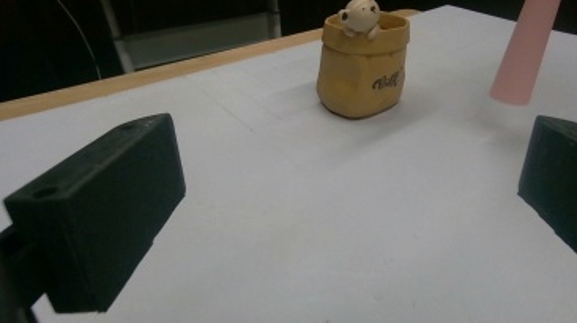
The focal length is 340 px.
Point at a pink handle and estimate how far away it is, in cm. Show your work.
Location: (525, 43)
Edges: (517, 23), (549, 34)
Span in the image = sqrt((549 - 517)^2 + (34 - 23)^2) = 34 px
Real span ≈ 2.5 cm
Distance = focal length * real span / span in the image = 340 * 2.5 / 34 = 25.0 cm
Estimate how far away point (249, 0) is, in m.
1.68
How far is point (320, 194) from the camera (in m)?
0.23
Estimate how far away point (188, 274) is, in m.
0.17
